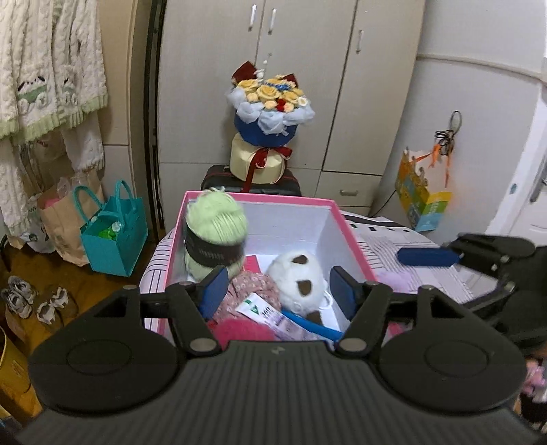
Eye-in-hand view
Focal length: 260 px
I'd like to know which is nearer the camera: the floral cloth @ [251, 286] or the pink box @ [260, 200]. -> the floral cloth
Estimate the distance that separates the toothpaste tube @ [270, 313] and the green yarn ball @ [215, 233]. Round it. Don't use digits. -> ten centimetres
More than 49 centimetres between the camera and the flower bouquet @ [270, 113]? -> yes
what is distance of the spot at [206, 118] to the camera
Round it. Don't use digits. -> eighty-nine centimetres
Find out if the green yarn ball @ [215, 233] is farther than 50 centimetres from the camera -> no
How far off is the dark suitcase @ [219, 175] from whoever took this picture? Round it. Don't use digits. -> eighty-nine centimetres
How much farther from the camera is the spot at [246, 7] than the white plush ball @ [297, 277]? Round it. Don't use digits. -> thirty-nine centimetres
